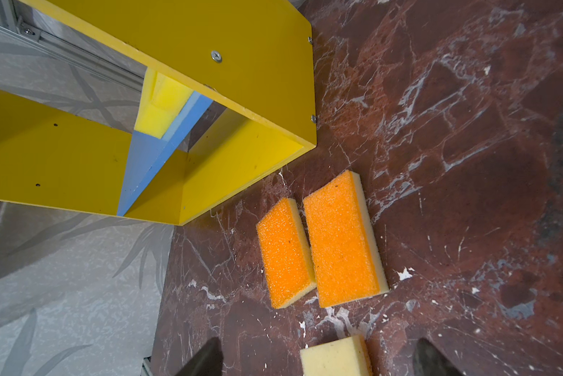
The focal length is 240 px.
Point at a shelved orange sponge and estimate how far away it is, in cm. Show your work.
Pixel: (350, 277)
Edges: (326, 185), (355, 299)
Span in pixels = √((355 − 326)² + (299 − 185)²) = 118 px
True span ≈ 11.3 cm
Distance = focal length × true span ÷ span in pixels = 240 × 11.3 ÷ 118 = 23.0 cm
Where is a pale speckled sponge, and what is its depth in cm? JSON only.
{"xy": [336, 364], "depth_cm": 21.7}
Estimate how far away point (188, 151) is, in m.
0.744
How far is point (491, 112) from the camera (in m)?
0.184
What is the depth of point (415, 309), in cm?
19.8
